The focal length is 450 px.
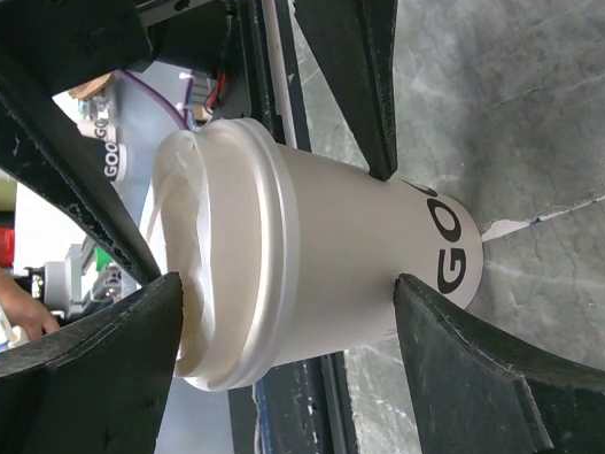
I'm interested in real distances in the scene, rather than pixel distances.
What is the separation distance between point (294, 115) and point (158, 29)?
0.136 metres

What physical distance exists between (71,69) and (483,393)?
0.505 feet

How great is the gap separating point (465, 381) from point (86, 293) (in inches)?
37.08

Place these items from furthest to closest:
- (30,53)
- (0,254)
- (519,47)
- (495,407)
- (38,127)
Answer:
(0,254) > (519,47) > (30,53) > (38,127) > (495,407)

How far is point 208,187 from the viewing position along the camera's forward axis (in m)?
0.122

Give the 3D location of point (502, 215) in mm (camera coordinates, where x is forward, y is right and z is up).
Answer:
(182, 81, 5)

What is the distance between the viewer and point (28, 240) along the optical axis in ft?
6.599

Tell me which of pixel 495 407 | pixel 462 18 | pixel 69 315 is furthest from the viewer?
pixel 69 315

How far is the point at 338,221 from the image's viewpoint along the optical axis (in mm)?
135

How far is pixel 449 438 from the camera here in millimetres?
93

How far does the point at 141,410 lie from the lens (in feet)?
0.357

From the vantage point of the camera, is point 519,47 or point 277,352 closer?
point 277,352

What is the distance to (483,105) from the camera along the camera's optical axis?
0.191 metres

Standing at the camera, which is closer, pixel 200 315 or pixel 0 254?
pixel 200 315

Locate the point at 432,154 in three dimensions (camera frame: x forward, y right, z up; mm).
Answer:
(213, 61, 34)

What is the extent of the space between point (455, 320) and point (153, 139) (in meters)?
0.588

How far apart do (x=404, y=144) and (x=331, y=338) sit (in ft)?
0.409

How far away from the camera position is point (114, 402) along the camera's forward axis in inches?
3.70

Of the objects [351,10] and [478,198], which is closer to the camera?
[351,10]

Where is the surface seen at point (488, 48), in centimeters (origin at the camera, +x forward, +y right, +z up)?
(19.0, 7.9, 7.6)

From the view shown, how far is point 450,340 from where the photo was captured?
0.302 feet

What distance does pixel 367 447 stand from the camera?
24.1 cm

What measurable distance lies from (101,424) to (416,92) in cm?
19.7
